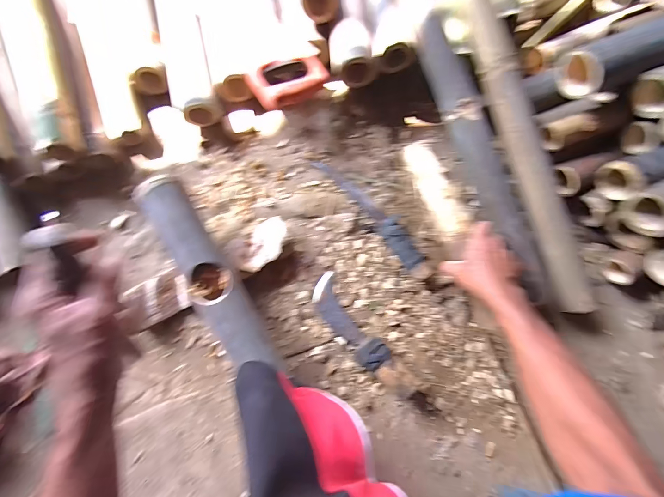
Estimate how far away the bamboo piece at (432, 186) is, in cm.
59.1
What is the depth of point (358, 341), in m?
0.553
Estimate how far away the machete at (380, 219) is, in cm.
61.8
